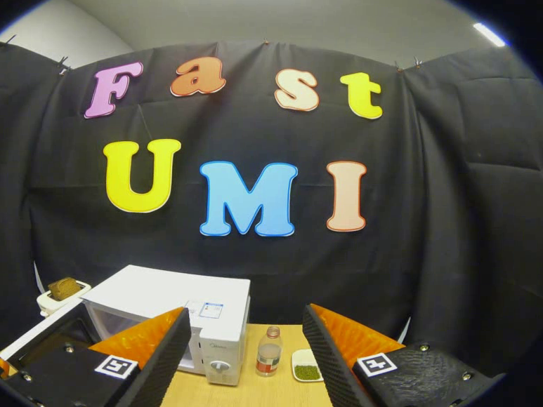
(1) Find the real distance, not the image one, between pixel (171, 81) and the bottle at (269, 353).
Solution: 109.8cm.
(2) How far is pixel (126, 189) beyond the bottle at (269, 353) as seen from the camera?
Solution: 31.1cm.
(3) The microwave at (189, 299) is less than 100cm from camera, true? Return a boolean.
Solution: True
